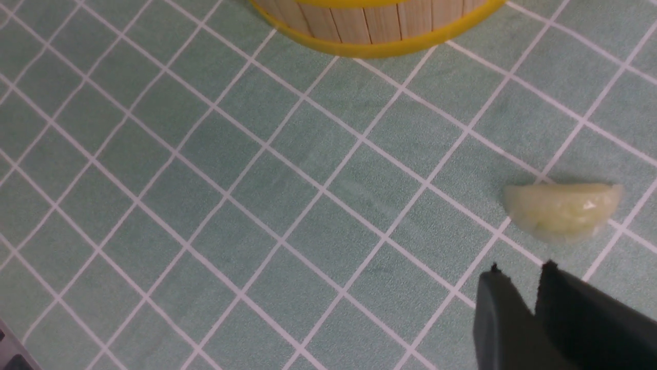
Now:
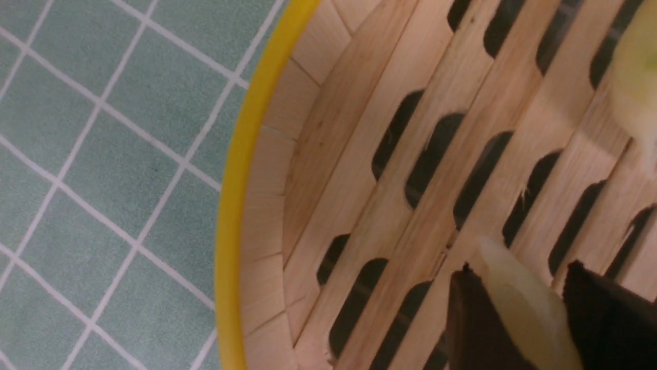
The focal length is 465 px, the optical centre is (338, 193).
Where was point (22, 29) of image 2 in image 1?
out of view
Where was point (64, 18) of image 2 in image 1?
out of view
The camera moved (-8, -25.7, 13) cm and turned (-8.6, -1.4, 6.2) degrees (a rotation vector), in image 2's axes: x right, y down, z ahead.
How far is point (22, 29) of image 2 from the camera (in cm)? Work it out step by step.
Same point in image 1: out of view, so can't triangulate
Depth by eye ~ 22.2 cm
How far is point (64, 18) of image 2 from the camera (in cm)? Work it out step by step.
Same point in image 1: out of view, so can't triangulate
Depth by eye ~ 21.6 cm
